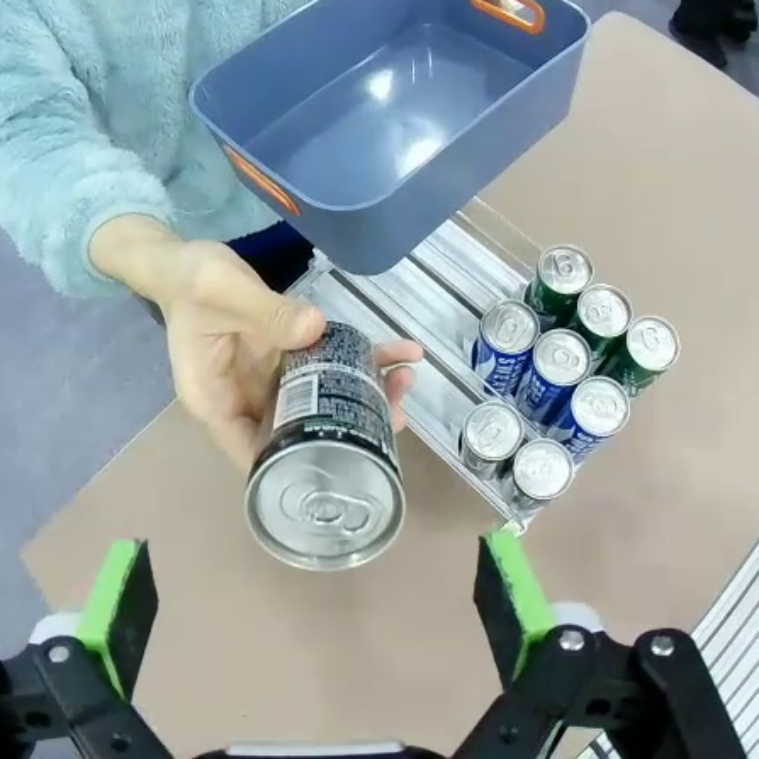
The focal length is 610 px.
Measure the width of the dark can at (x=326, y=472) from the image. In centimeters, please. A rough figure will do. -> 5 cm.
For my depth test, please say which of the dark can at (x=326, y=472) and the lanes at (x=425, y=308) is the farther object. -> The lanes.
